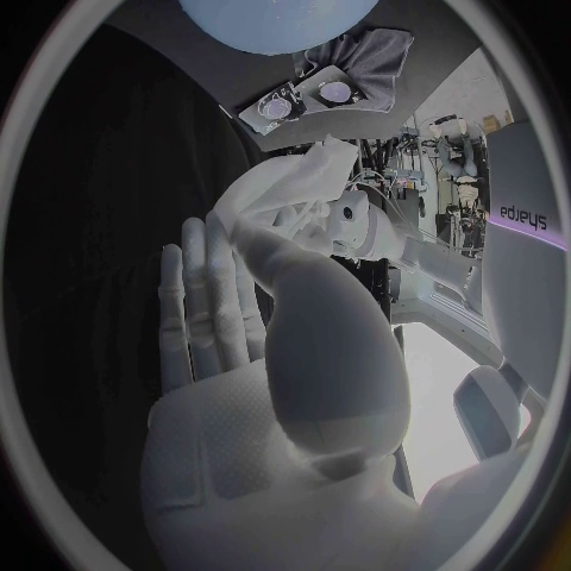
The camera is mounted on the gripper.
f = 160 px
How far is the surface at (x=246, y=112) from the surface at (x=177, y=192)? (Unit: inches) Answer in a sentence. The surface at (x=246, y=112) and the surface at (x=177, y=192) are 14.4 inches apart.
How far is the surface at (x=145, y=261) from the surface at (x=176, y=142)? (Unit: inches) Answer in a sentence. The surface at (x=145, y=261) and the surface at (x=176, y=142) are 15.9 inches apart.
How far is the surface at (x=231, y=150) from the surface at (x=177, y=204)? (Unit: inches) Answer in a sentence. The surface at (x=231, y=150) and the surface at (x=177, y=204) are 23.0 inches apart.
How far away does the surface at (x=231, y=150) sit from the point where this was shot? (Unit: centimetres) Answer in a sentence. The surface at (x=231, y=150) sits 88.4 centimetres from the camera.
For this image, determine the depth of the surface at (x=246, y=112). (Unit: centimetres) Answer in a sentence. From the viewpoint of this photo, the surface at (x=246, y=112) is 35.0 centimetres away.
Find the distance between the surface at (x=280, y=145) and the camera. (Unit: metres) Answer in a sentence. The surface at (x=280, y=145) appears at a camera distance of 0.610 metres.
